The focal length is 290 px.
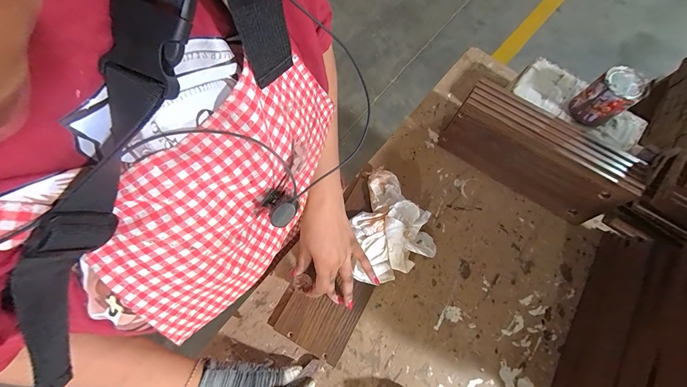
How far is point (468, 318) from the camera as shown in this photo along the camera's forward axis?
0.494 metres

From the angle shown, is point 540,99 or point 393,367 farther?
point 540,99

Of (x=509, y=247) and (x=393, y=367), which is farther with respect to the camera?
(x=509, y=247)

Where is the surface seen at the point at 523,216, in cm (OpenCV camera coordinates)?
(34.5, 4.4, 55.4)

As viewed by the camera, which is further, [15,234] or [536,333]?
[536,333]

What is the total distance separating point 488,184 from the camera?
0.571m

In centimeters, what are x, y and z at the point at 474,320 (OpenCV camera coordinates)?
(22.3, 21.5, 49.4)

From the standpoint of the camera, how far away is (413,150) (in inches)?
23.09

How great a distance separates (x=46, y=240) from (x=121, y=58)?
10.1cm

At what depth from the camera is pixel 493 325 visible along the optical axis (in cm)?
49.3

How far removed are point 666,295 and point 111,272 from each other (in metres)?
0.680

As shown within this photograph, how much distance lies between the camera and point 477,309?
1.635 ft

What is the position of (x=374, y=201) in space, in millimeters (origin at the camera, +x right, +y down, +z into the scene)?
(55, 15, 519)

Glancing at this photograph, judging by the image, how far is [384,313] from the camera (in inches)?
19.25

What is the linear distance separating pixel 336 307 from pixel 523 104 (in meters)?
0.470

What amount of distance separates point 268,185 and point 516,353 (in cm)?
51.1

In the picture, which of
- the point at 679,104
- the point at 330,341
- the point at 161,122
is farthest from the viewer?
the point at 679,104

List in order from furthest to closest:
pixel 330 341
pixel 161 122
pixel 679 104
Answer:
1. pixel 679 104
2. pixel 330 341
3. pixel 161 122

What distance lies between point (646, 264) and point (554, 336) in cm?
18.7

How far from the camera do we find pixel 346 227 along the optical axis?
16.89 inches

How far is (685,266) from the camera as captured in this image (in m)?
0.427

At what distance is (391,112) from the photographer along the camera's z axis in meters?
1.706

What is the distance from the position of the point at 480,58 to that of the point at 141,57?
0.708 metres
